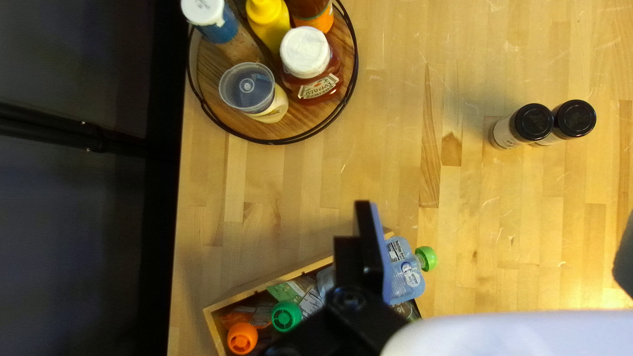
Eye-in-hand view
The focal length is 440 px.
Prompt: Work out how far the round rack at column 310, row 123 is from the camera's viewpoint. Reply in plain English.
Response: The camera depth at the round rack at column 310, row 123 is 62.8 cm.

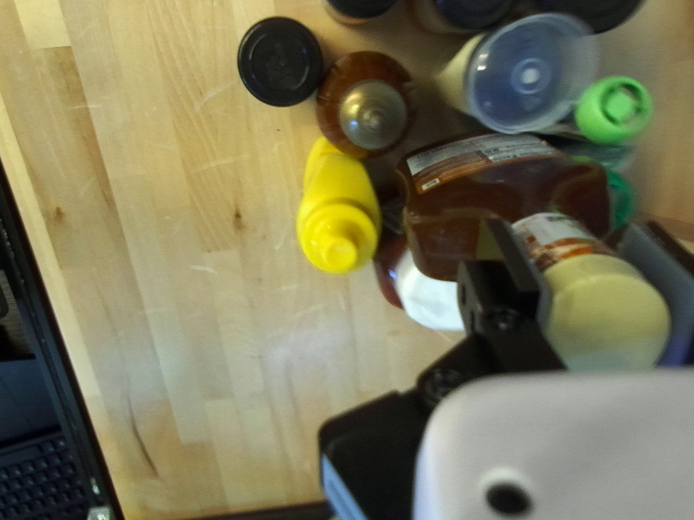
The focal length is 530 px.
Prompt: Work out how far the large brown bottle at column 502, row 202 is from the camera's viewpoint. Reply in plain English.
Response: The camera depth at the large brown bottle at column 502, row 202 is 20.0 cm.

